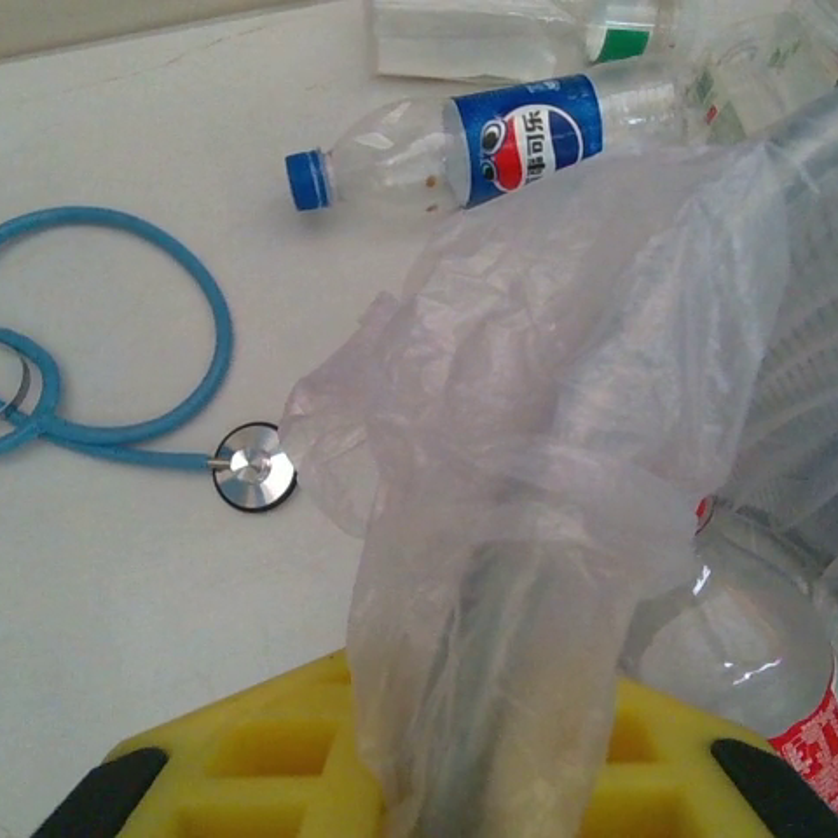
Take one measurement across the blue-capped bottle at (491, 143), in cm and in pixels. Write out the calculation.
Physical size ≈ 23.7 cm
Edge pixels: (290, 180), (697, 106)
Apparent size = √((697 − 290)² + (180 − 106)²) = 414 px
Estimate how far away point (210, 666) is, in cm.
32.0
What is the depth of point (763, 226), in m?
0.081
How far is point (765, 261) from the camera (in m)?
0.081
